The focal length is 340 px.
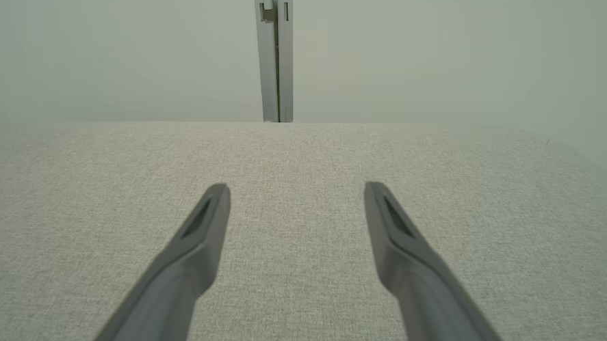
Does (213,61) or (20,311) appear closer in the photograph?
(20,311)

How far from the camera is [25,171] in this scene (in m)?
0.367

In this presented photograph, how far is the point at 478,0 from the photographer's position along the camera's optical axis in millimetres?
668

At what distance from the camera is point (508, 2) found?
66.8cm

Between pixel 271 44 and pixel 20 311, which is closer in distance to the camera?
pixel 20 311

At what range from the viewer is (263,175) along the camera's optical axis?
0.361 m

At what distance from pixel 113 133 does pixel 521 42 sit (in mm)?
789

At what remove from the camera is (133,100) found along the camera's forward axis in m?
0.804

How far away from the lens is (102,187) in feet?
1.109

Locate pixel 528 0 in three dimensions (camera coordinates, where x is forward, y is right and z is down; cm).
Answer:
(66.4, 43.9, -33.3)

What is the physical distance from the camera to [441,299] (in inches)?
2.84

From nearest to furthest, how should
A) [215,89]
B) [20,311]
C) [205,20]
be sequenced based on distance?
[20,311], [205,20], [215,89]

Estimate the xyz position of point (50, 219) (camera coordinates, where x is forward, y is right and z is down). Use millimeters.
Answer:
(297, -235, 46)

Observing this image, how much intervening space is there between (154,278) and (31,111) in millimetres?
1026

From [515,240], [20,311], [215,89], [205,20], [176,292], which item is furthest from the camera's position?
[215,89]

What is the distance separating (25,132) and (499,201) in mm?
627

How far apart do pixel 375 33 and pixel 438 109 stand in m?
0.232

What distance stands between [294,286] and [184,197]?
14.8 cm

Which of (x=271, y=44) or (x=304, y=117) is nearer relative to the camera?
(x=271, y=44)

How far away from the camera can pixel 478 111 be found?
2.584 feet

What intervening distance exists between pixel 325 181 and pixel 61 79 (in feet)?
2.562

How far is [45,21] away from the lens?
2.317 ft

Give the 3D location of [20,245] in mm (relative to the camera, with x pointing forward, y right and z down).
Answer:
(269, -241, 65)
